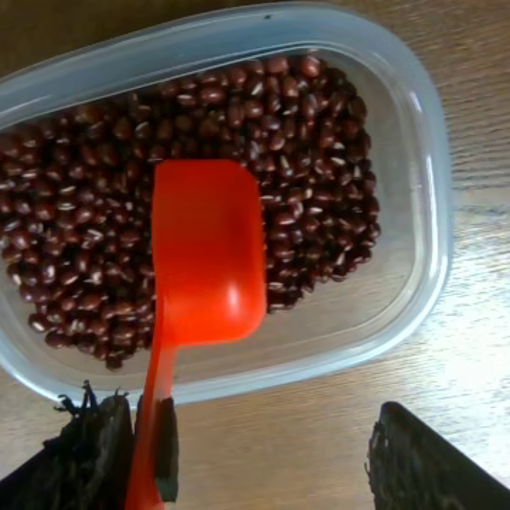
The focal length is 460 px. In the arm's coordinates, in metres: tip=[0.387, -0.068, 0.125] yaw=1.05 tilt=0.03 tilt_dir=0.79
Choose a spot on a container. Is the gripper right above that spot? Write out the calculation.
Container: pixel (326, 30)
Spot straight below the gripper: (254, 329)
Error right in the image: about 0.019 m
Error up in the image: about 0.074 m
Image right, in the arm's axes = (cos(yaw), sin(yaw)) = (cos(1.05), sin(1.05)) = (0.498, 0.867)
Image up, in the arm's axes = (-sin(yaw), cos(yaw)) = (-0.867, 0.498)
Move = error right * image right + error up * image up = 0.019 * (0.498, 0.867) + 0.074 * (-0.867, 0.498) = (-0.055, 0.053) m
Target = tip + move = (0.387, -0.068) + (-0.055, 0.053) = (0.332, -0.015) m
Length of the move = sqrt((-0.055)^2 + 0.053^2) = 0.076 m
Lined up (within 0.02 m)? 0.076 >= 0.02, so no
